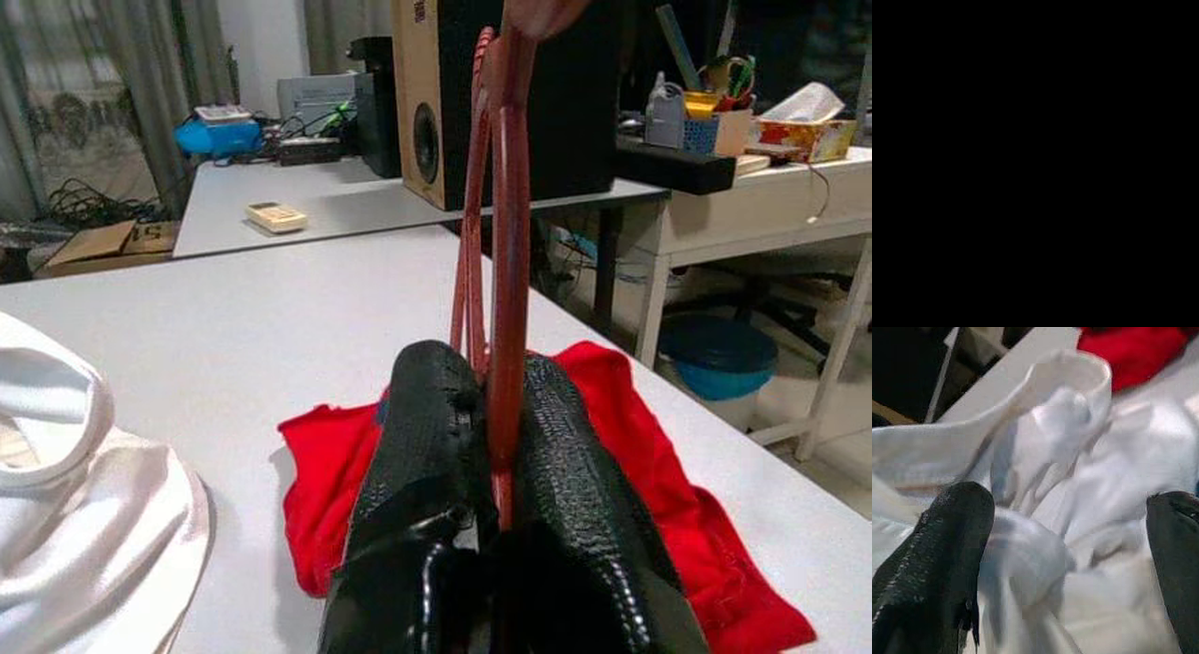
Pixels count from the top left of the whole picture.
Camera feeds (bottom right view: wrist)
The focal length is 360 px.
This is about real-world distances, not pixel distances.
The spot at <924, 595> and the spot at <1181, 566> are 0.055 m apart.
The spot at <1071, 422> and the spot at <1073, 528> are 0.060 m apart.
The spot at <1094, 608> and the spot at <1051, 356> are 0.149 m apart.
